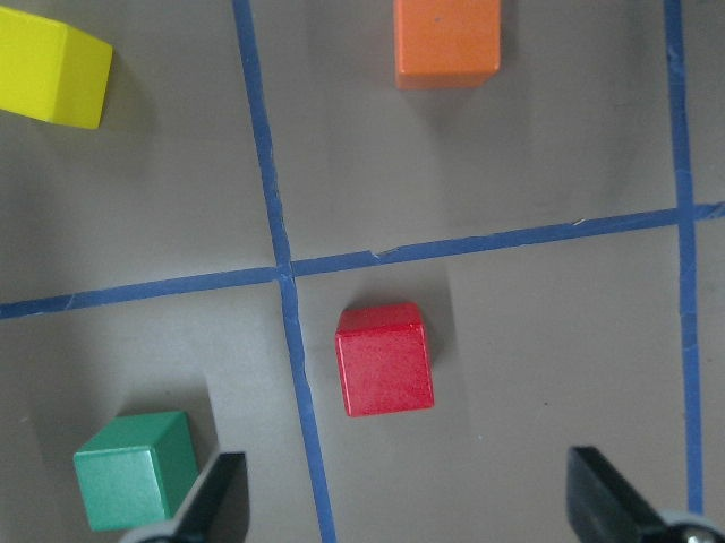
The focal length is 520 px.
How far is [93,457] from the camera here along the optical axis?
0.297 metres

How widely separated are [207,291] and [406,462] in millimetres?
170

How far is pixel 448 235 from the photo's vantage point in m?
0.320

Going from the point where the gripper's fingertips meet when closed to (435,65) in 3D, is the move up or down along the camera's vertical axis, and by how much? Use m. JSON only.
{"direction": "up", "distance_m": 0.160}

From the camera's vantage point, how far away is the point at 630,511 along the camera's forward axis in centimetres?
11.1

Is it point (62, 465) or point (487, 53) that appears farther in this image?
point (62, 465)

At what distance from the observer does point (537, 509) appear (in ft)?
1.145

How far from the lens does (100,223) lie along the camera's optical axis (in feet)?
1.056

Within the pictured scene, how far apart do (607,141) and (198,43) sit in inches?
9.66

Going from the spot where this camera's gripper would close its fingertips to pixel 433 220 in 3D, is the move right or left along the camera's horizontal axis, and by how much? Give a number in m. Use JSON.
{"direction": "right", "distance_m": 0.028}

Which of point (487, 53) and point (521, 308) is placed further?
point (521, 308)

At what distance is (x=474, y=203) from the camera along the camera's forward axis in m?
0.316

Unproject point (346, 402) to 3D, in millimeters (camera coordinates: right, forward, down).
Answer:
(-13, 289, 74)

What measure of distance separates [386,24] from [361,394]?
0.687 feet

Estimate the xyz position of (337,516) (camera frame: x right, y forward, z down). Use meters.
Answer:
(-0.022, 0.353, 0.168)

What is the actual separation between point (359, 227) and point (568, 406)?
17.6 centimetres

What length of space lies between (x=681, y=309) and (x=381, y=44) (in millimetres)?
243

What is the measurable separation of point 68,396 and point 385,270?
0.733 feet

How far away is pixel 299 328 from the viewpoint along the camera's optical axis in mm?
332

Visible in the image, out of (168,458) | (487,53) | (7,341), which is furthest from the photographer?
(7,341)

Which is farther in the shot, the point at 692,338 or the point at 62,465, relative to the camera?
the point at 62,465

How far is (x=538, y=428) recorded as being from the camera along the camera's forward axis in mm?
339

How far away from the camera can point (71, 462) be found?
35.0cm

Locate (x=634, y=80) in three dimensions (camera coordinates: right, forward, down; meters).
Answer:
(0.154, 0.302, -0.108)

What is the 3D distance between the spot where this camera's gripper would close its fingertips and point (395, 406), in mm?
129

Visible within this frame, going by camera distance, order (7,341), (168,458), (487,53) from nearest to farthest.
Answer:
(487,53)
(168,458)
(7,341)

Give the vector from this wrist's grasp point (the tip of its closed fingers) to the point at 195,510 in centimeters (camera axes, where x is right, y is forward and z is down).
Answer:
(-4.9, -4.5, -0.7)
